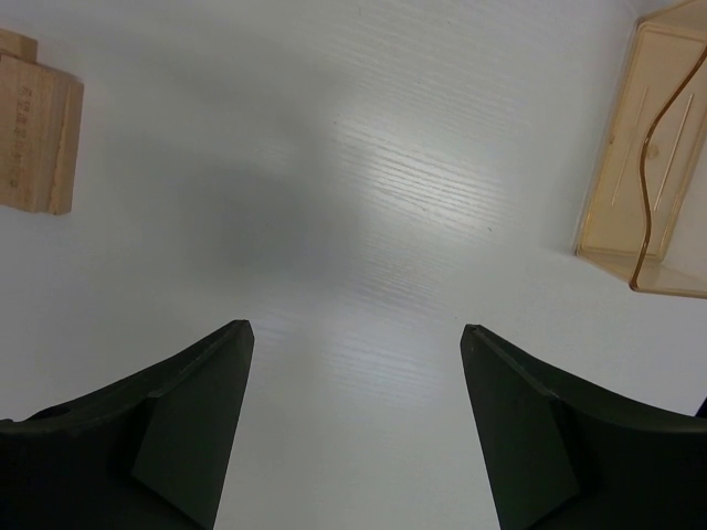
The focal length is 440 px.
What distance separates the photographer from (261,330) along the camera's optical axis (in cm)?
29.2

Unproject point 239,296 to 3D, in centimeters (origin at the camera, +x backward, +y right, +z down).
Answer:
(-28.4, -8.0, 1.7)

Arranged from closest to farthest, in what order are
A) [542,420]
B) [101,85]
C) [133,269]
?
1. [542,420]
2. [101,85]
3. [133,269]

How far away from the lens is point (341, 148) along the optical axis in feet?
0.866

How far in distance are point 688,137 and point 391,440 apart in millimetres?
295

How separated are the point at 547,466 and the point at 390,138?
0.219 m

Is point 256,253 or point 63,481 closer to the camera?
point 63,481

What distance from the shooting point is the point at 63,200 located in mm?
247

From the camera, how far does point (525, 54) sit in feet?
0.851

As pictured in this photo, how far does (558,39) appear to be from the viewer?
0.849ft

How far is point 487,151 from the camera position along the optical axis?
0.898ft

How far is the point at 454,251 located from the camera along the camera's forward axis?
11.44 inches

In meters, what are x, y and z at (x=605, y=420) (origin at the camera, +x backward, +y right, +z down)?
(-0.067, 0.038, 0.023)

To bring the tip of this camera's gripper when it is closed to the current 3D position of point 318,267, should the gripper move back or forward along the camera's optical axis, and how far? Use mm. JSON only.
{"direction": "forward", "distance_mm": 135}

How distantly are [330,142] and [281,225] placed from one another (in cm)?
5.9

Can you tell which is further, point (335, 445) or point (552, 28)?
point (335, 445)

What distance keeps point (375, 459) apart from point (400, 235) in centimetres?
17.5

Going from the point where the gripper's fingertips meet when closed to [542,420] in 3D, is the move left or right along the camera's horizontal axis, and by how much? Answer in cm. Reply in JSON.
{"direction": "right", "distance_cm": 3.8}

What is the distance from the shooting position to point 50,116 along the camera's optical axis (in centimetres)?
22.1

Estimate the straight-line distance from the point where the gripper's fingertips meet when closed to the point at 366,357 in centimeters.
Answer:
16.2

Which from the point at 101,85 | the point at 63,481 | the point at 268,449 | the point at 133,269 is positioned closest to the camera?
the point at 63,481

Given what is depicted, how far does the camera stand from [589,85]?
269 millimetres

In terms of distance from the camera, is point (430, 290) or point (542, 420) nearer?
point (542, 420)

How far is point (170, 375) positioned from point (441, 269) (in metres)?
0.221

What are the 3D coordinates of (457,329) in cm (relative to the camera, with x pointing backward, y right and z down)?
(-30.7, 6.8, 4.2)

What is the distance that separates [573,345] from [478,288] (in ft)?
0.297

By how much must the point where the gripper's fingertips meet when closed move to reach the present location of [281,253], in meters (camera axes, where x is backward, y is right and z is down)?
(-0.130, -0.049, -0.032)
